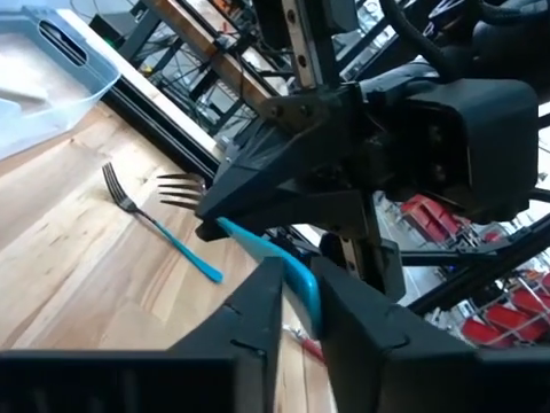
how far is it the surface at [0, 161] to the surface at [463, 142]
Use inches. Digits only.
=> 13.3
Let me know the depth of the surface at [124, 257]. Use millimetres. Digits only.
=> 334
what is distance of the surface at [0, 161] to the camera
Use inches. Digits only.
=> 11.8
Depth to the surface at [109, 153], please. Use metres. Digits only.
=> 0.425
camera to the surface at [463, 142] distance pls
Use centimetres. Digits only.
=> 14.7
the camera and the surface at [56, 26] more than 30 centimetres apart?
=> Yes
